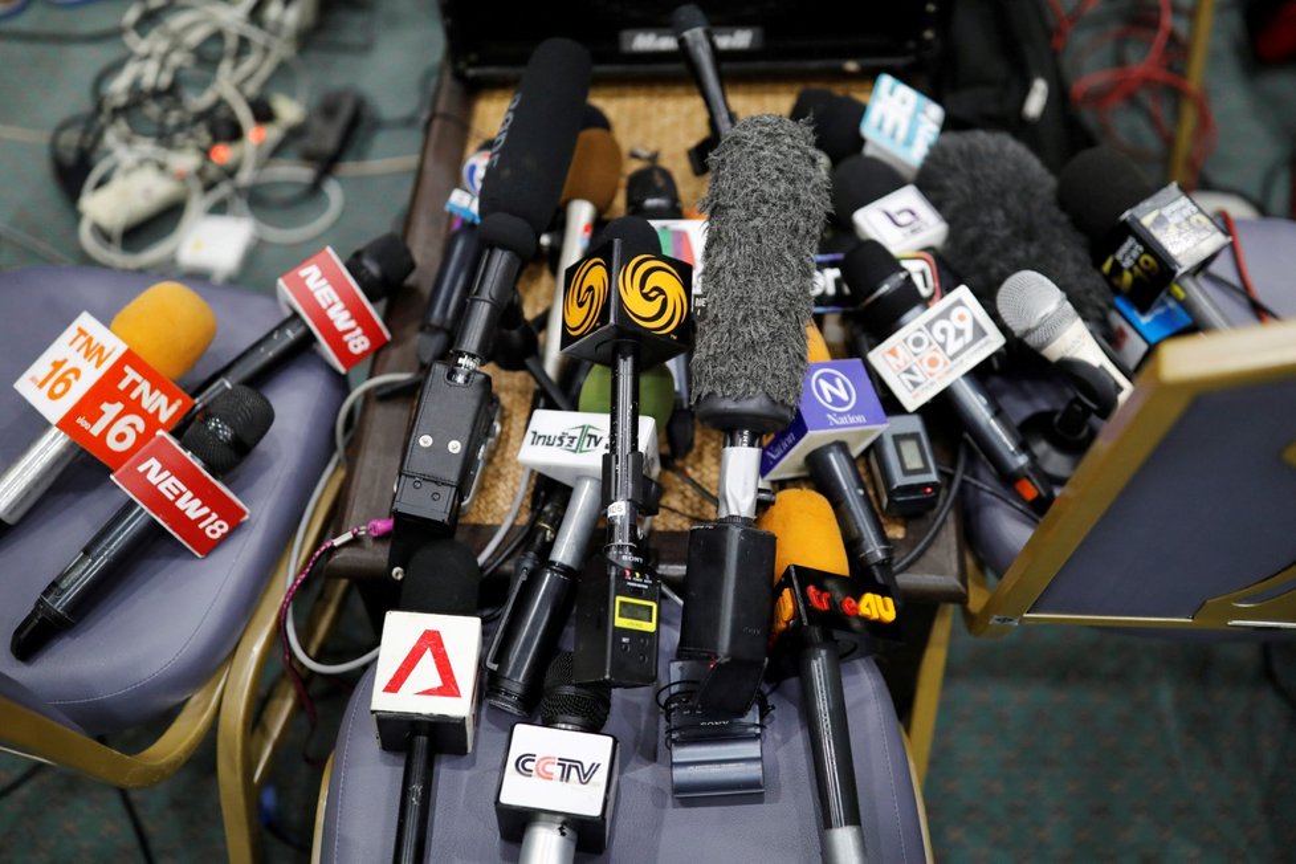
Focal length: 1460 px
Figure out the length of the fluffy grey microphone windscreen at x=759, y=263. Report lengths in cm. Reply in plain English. Around 16.3 cm long.
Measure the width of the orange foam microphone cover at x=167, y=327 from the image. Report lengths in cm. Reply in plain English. Looks like 5.8 cm.
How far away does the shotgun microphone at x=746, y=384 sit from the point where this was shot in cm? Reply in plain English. The camera is 80.3 cm from the shotgun microphone at x=746, y=384.
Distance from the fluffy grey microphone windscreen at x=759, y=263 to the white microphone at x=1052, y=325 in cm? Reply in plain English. roughly 22.2 cm
